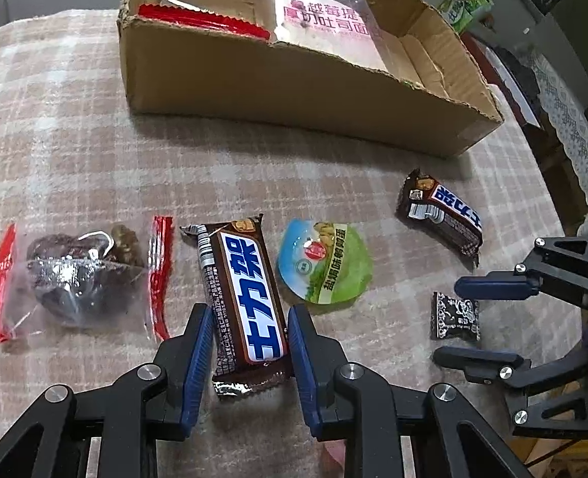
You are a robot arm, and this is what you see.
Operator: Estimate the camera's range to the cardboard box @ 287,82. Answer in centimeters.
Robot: 13.7
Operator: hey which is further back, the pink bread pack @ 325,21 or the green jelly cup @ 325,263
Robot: pink bread pack
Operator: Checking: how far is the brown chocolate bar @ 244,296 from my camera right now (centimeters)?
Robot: 11.7
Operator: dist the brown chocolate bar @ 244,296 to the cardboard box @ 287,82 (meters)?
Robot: 0.100
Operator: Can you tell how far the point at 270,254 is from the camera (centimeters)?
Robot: 15.2
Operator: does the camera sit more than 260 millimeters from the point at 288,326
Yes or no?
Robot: No.
